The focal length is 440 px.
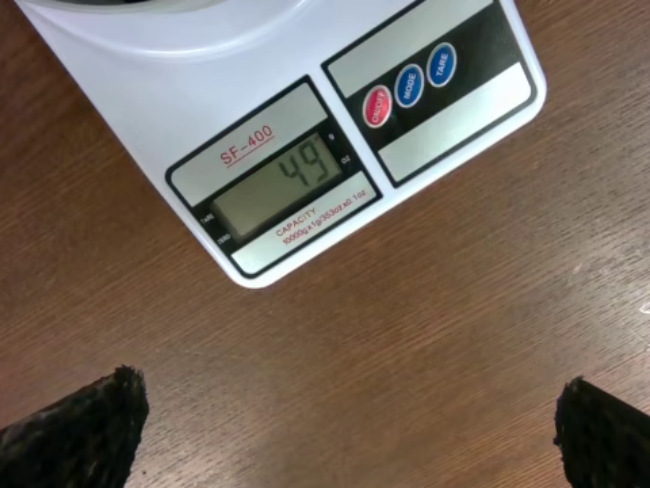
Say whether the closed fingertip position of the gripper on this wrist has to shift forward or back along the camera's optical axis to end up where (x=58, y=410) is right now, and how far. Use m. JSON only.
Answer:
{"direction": "back", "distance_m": 0.017}

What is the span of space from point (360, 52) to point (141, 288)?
0.469ft

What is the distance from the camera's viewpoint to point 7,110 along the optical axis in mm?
194

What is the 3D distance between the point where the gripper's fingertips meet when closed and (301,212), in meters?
0.101

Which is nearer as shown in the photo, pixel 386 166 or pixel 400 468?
pixel 386 166

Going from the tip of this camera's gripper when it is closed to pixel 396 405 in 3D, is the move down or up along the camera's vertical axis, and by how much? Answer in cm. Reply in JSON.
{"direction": "down", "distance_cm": 4.9}

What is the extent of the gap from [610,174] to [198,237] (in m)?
0.185

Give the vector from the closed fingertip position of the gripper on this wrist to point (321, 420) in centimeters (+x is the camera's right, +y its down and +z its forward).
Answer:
(-0.8, 5.7, 13.1)

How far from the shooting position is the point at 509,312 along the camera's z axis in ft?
0.685

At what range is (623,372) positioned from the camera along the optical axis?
0.705ft

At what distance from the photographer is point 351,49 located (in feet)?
0.532

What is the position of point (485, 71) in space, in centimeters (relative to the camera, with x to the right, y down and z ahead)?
(6.2, -6.7, 16.5)

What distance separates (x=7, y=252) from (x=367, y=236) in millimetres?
163

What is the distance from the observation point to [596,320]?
0.208 meters

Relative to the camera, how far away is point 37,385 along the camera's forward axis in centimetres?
22.5

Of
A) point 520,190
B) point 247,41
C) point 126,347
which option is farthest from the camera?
point 126,347

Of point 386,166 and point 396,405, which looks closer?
point 386,166

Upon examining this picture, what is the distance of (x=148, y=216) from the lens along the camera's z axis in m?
0.203

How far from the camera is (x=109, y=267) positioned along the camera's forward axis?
0.209 meters

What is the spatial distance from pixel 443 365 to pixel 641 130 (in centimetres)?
14.2

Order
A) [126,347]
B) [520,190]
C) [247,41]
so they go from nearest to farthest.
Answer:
[247,41], [520,190], [126,347]

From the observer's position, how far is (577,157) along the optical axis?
190mm

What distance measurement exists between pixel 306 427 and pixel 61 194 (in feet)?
0.523

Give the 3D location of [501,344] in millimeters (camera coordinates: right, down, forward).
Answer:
(88, 50, 213)

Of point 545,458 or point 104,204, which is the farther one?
point 545,458

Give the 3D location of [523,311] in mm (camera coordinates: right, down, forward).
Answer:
(97, 33, 208)

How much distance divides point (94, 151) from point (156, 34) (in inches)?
2.66
